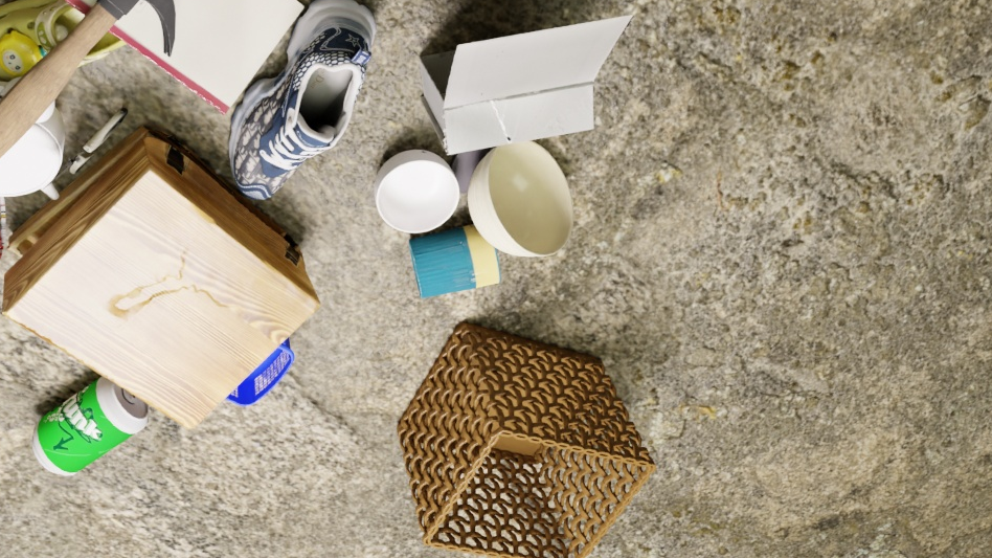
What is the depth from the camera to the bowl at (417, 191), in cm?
118.9
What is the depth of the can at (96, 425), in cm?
126.8
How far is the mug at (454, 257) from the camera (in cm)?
125.6
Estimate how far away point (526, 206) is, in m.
1.15
